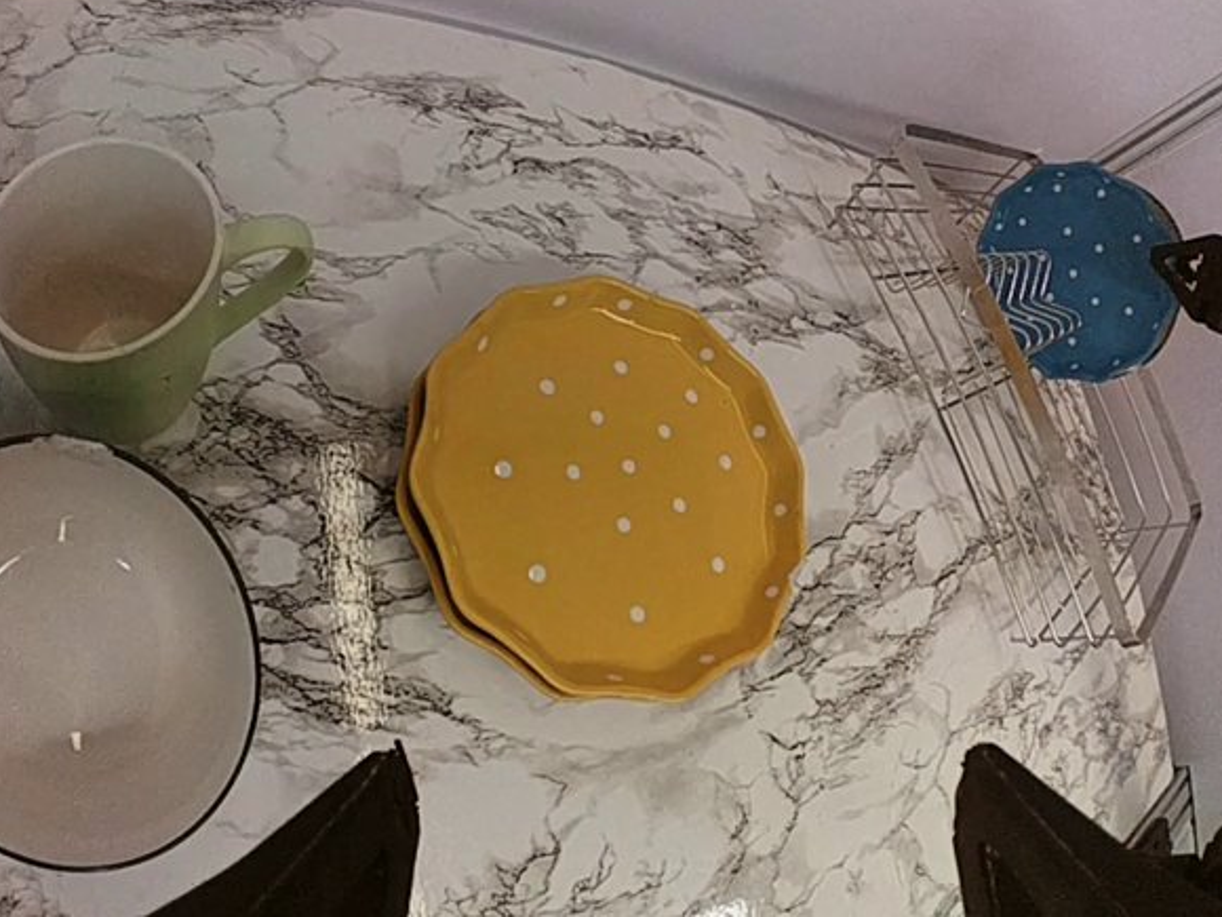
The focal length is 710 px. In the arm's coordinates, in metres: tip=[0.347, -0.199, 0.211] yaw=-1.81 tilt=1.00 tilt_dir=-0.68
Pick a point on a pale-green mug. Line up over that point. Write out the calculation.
Pale-green mug: at (112, 251)
Spot straight below the gripper: (399, 746)
Gap right in the picture ≈ -0.148 m
Gap up in the picture ≈ 0.152 m
Picture right, in the arm's axes = (cos(yaw), sin(yaw)) = (cos(-1.81), sin(-1.81)) = (-0.237, -0.972)
Picture up, in the arm's axes = (-sin(yaw), cos(yaw)) = (0.972, -0.237)
Move = gap right · picture right + gap up · picture up = -0.148 · (-0.237, -0.972) + 0.152 · (0.972, -0.237) = (0.183, 0.108) m
New position = tip + move = (0.347, -0.199) + (0.183, 0.108) = (0.530, -0.091) m
Length of the move = √(0.183² + 0.108²) = 0.212 m
Lined up already (within 0.02 m)? 0.212 ≥ 0.02, so no
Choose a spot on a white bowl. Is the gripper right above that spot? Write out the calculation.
White bowl: at (123, 631)
Spot straight below the gripper: (399, 746)
Gap right in the picture ≈ -0.115 m
Gap up in the picture ≈ 0.027 m
Picture right, in the arm's axes = (cos(yaw), sin(yaw)) = (cos(-1.81), sin(-1.81)) = (-0.237, -0.972)
Picture up, in the arm's axes = (-sin(yaw), cos(yaw)) = (0.972, -0.237)
Move = gap right · picture right + gap up · picture up = -0.115 · (-0.237, -0.972) + 0.027 · (0.972, -0.237) = (0.053, 0.105) m
New position = tip + move = (0.347, -0.199) + (0.053, 0.105) = (0.400, -0.094) m
Length of the move = √(0.053² + 0.105²) = 0.118 m
Lined up (within 0.02 m)? 0.118 ≥ 0.02, so no
